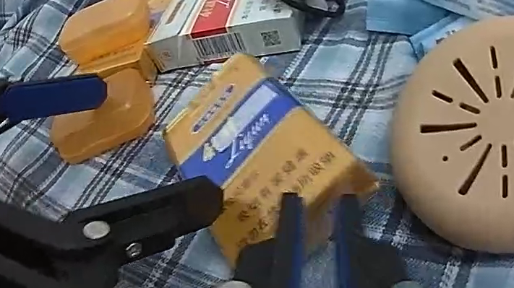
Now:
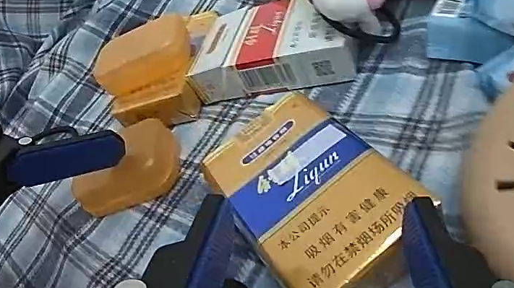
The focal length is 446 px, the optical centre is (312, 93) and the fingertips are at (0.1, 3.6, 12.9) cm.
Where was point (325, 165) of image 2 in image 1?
[257, 129]
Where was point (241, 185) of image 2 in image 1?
[190, 153]
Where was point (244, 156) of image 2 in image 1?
[194, 124]
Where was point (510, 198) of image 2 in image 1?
[433, 139]
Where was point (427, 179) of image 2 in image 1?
[361, 133]
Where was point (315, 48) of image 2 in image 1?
[264, 18]
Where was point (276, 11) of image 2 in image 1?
out of view
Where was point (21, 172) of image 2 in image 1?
[10, 104]
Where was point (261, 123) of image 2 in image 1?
[208, 88]
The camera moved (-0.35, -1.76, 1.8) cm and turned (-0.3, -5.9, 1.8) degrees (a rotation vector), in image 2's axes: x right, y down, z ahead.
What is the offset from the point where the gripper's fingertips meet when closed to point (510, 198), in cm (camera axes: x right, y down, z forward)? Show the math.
Same point in image 1: (433, 139)
Lens distortion: too large to triangulate
Depth ≈ 11.8 cm
Right of the camera ≈ 5.8 cm
Down from the camera ≈ 3.1 cm
Offset = (right, down, depth) − fingertips = (5.8, 3.1, 11.8) − (0.1, 3.6, 12.9) = (5.7, -0.5, -1.1) cm
Between the fingers? no
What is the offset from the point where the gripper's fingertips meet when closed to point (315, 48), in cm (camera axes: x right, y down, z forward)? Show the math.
Same point in image 1: (264, 18)
Lens distortion: small
Corrected for the turn = (264, 18) rotated by (0.3, 5.9, -1.8) degrees = (308, 17)
Disparity in y = 17 − 48 = -31 px
Pixels from centre = 17 − 93 = -76 px
Depth = (focal length × move down − pixels from centre × move ahead) / disparity = (446 × (-1.76) − (-76) × 1.8) / (-31) = (-784.96 − (-136.8)) / (-31) = -648.16 / (-31) = 20.9 cm
Right of the camera = (x − centre x) × depth / focal length = (315 − 312) × 20.9 / 446 = 0.1 cm
Down from the camera = (y − centre y) × depth / focal length = (48 − 93) × 20.9 / 446 = -2.1 cm
Offset = (right, down, depth) − fingertips = (0.1, -2.1, 20.9) − (0.1, 3.6, 12.9) = (0.0, -5.7, 8.0) cm
Between the fingers? no
